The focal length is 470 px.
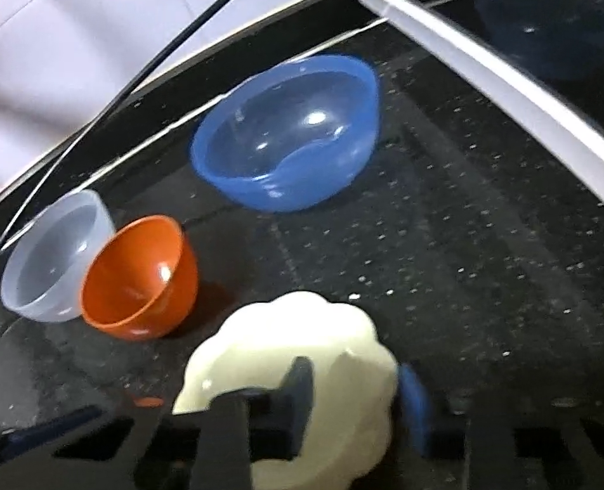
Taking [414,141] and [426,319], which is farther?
[414,141]

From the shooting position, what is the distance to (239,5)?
34.4 centimetres

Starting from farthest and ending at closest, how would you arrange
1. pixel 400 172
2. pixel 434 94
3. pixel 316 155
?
pixel 434 94, pixel 400 172, pixel 316 155

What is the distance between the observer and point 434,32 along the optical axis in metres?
0.215

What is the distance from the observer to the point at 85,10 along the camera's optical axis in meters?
0.308

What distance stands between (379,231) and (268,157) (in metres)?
0.092

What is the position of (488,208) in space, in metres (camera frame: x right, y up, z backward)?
(0.084, 0.017, -0.204)

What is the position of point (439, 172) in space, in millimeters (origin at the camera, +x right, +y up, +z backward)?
(68, 36, -230)

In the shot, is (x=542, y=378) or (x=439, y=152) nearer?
(x=542, y=378)

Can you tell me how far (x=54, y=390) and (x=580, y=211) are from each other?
0.289m

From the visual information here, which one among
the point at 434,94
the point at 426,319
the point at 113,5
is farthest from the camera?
the point at 113,5

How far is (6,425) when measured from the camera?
24.2 cm

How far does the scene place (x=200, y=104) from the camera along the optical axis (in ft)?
1.225

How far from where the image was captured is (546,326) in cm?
16.0

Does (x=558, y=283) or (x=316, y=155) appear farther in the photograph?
(x=316, y=155)

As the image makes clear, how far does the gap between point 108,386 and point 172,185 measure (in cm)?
14.5

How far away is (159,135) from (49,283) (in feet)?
0.499

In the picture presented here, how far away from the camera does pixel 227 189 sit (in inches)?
8.92

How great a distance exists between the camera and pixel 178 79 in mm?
355

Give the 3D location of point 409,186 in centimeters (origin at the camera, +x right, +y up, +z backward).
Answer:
(5.3, 2.9, -23.2)

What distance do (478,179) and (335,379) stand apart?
0.124 metres

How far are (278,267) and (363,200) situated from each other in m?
0.054

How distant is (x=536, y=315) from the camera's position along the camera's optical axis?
16.4cm
